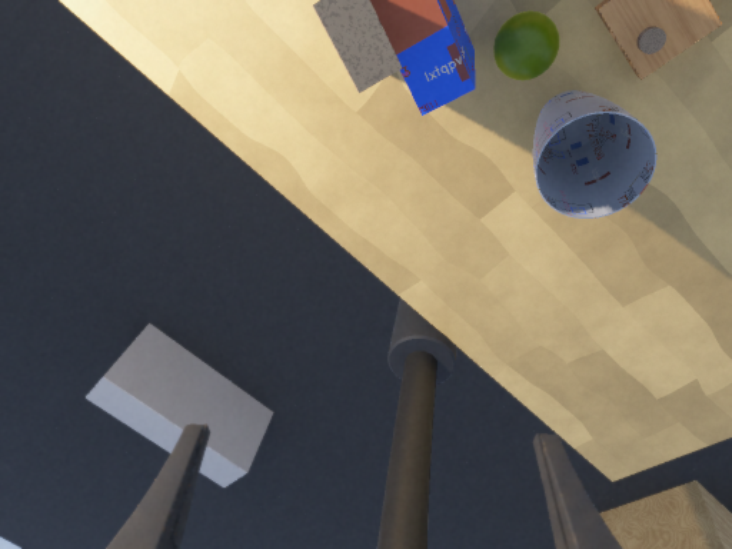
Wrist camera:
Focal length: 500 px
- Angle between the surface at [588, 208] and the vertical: 2°
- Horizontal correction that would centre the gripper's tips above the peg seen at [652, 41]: 17 centimeters
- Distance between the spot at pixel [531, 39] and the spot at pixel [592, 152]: 13 centimeters
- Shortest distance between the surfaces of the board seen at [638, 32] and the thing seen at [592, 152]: 3 centimeters
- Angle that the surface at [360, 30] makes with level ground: 12°
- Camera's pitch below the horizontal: 55°
